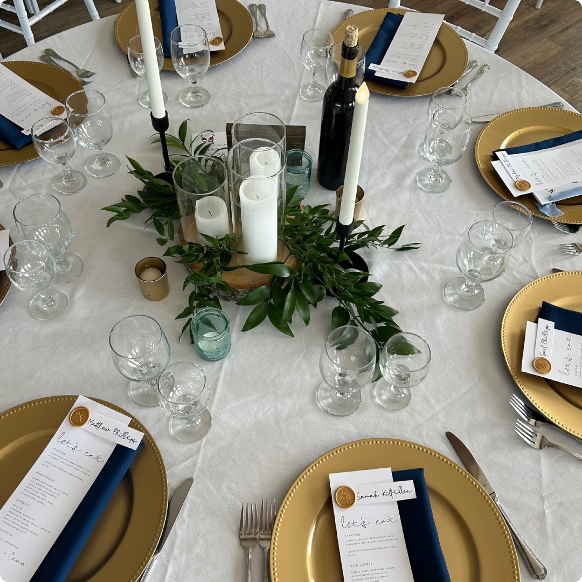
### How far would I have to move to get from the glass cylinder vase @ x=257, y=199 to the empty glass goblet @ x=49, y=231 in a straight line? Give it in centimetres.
Looks like 40.0 centimetres.

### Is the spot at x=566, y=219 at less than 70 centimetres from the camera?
no

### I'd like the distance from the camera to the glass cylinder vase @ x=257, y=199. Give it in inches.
Approximately 52.2 inches.

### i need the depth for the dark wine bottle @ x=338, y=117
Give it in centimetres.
147.9 centimetres from the camera.

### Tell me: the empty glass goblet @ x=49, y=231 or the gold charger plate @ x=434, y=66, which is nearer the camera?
Pretty sure it's the empty glass goblet.

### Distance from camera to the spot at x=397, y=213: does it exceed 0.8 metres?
yes

